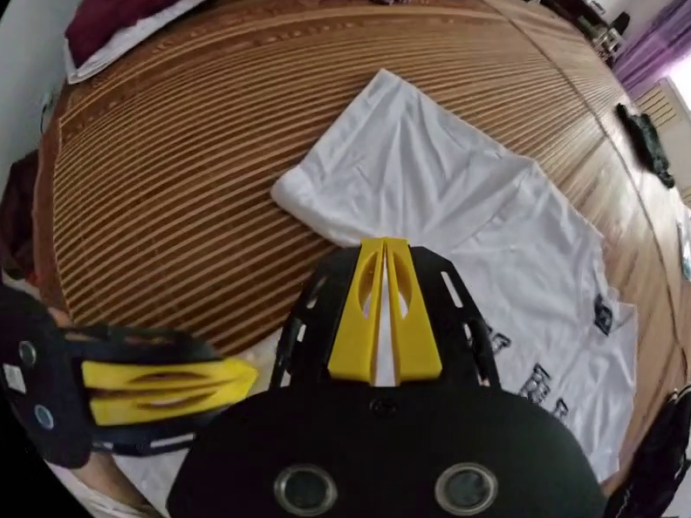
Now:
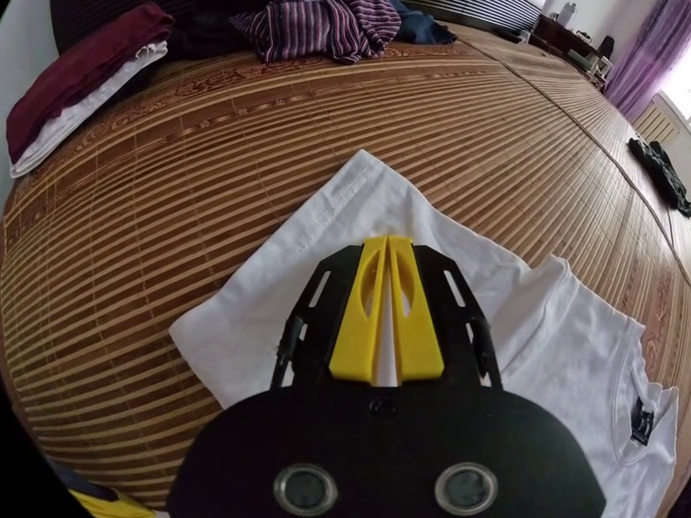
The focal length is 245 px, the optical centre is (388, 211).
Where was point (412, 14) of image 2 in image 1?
out of view
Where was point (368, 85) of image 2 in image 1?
[397, 22]
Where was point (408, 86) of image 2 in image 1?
[429, 26]
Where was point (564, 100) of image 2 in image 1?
[559, 56]
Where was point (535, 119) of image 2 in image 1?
[527, 64]
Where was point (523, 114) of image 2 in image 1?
[518, 59]
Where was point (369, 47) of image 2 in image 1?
out of view
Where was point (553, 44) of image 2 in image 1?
[565, 8]
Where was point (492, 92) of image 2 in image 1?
[494, 40]
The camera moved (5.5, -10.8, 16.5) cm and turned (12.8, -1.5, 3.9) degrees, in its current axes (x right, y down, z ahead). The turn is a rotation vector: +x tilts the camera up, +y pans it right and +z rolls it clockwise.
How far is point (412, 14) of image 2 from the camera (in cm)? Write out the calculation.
In image 1: out of view, so can't triangulate
Estimated depth ≈ 65.3 cm
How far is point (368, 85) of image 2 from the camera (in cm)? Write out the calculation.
In image 1: (397, 22)
Lens distortion: too large to triangulate
Estimated depth ≈ 41.5 cm
